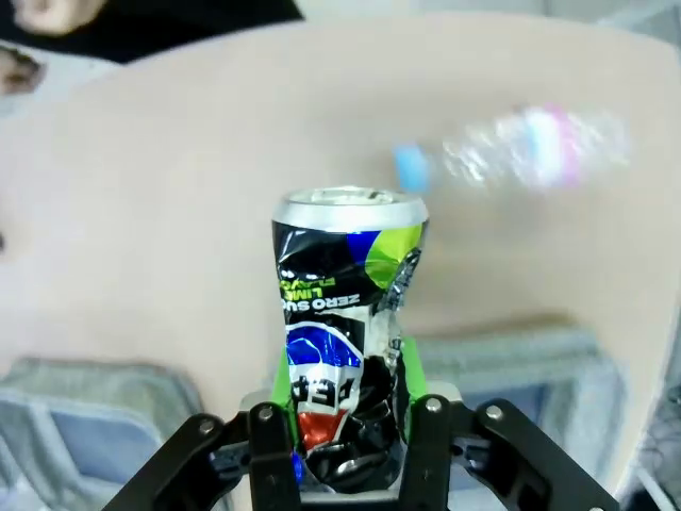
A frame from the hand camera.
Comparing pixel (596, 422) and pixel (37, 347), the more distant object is pixel (37, 347).
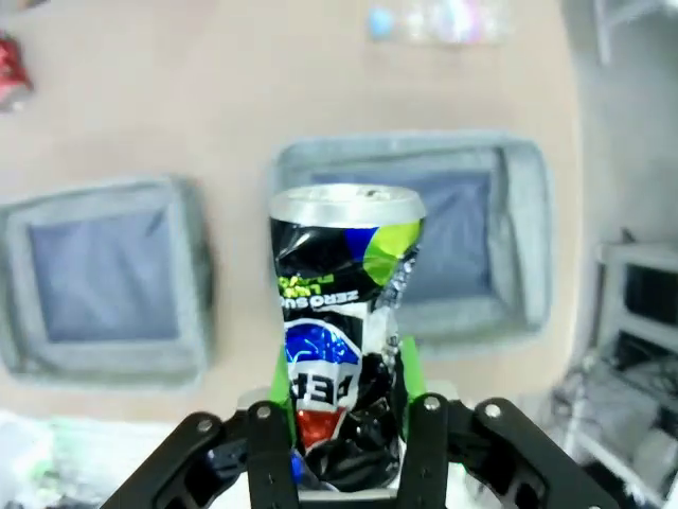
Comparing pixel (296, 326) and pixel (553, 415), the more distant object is pixel (553, 415).
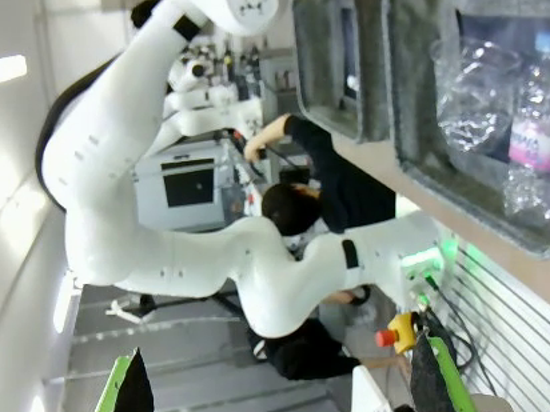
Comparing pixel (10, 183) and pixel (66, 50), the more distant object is pixel (66, 50).
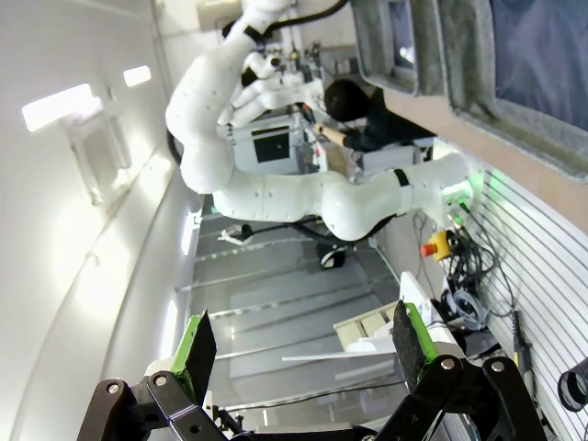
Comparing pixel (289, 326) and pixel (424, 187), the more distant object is pixel (289, 326).
